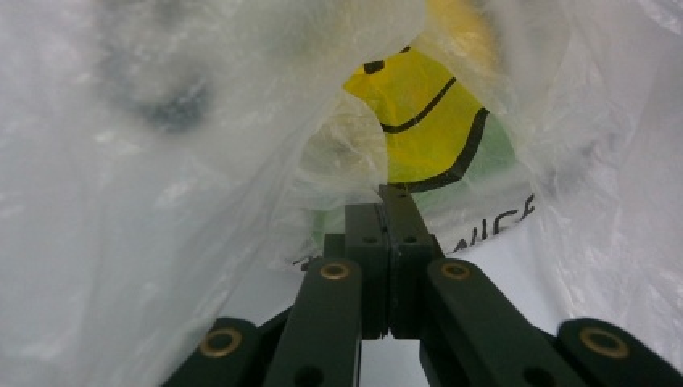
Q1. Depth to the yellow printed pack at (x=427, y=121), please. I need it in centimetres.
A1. Around 16.0 centimetres

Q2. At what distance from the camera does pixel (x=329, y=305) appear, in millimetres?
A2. Around 63 millimetres

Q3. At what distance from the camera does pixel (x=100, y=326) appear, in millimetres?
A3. Around 96 millimetres

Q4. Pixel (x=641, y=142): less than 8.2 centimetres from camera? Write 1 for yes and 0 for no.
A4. 0

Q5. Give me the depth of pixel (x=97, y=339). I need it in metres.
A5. Around 0.095 metres

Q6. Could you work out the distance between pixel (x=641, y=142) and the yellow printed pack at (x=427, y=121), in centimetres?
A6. Around 13.7 centimetres

